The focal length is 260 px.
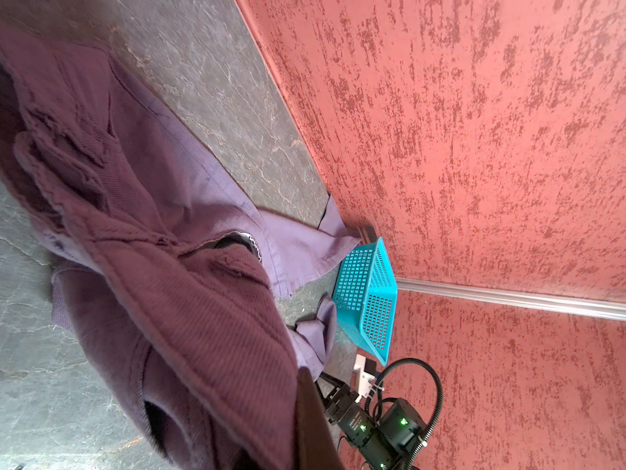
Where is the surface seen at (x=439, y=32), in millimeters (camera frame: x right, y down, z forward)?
(172, -260, 382)

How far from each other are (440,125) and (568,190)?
0.264m

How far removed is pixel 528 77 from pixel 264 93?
15.30 inches

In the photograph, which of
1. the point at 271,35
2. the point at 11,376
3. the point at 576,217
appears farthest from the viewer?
the point at 576,217

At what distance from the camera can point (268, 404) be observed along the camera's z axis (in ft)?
0.224

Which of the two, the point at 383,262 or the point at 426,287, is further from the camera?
the point at 426,287

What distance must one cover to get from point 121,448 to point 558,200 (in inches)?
30.88

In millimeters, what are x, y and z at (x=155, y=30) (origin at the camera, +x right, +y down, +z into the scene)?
(-177, -214, 277)

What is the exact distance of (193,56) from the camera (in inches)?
12.66

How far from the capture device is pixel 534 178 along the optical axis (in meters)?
0.532

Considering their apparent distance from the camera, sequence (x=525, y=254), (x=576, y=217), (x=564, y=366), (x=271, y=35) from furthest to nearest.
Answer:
1. (x=564, y=366)
2. (x=525, y=254)
3. (x=576, y=217)
4. (x=271, y=35)

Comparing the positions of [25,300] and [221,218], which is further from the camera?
[221,218]

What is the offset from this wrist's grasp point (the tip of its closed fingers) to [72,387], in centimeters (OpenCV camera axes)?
(-21.0, 8.0, 12.6)

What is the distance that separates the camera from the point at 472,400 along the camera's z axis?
0.840 meters

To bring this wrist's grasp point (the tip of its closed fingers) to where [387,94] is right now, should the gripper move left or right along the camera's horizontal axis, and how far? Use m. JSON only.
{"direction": "right", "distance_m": 0.137}

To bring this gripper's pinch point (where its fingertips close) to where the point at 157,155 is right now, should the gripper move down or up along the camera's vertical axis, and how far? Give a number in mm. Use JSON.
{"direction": "up", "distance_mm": 131}

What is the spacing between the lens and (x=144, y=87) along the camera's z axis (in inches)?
10.19

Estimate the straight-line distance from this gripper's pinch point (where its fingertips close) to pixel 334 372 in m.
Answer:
0.768

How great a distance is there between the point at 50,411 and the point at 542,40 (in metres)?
0.654

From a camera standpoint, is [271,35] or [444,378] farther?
[444,378]

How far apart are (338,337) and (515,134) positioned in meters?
0.609

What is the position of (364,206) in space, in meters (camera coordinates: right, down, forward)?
(0.138, -0.073, 0.752)

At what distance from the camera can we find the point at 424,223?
0.739m

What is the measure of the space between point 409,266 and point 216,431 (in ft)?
3.217

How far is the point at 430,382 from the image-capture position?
90.6cm

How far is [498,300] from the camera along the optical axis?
93.5 cm

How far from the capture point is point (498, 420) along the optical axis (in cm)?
80.0
